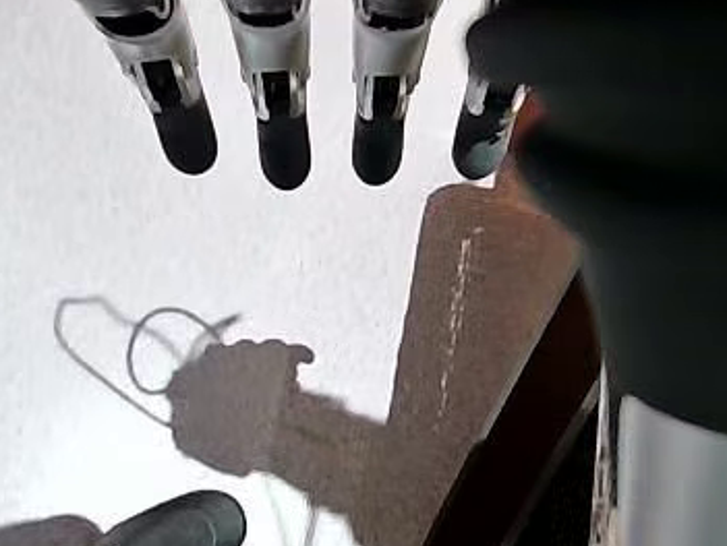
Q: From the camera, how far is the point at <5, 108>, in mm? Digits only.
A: 552
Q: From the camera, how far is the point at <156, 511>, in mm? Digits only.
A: 473
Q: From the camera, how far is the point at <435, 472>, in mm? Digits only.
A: 552
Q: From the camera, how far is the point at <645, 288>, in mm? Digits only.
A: 65
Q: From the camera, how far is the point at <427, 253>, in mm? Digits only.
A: 623
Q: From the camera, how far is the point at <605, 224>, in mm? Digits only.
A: 64
